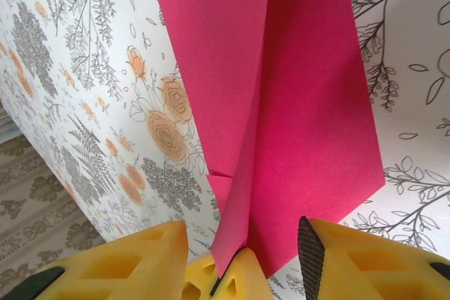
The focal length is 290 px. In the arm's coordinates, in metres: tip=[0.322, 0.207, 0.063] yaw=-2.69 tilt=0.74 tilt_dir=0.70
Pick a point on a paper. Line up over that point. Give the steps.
Paper: at (313, 107)
Going straight down, the gripper lands at: (305, 169)
Offset right in the image ≈ -0.002 m
Offset up in the image ≈ 0.026 m
Image right, in the arm's axes = (cos(yaw), sin(yaw)) = (cos(-2.69), sin(-2.69)) = (-0.900, -0.436)
Image up, in the arm's axes = (-sin(yaw), cos(yaw)) = (0.436, -0.900)
Move = offset right × image right + offset up × image up = -0.002 × (-0.900, -0.436) + 0.026 × (0.436, -0.900) = (0.013, -0.023) m
Goal = tip + move = (0.322, 0.207) + (0.013, -0.023) = (0.335, 0.184) m
Distance to move = √(0.013² + (-0.023)²) = 0.026 m
Lined up already (within 0.02 m)? 0.026 ≥ 0.02, so no
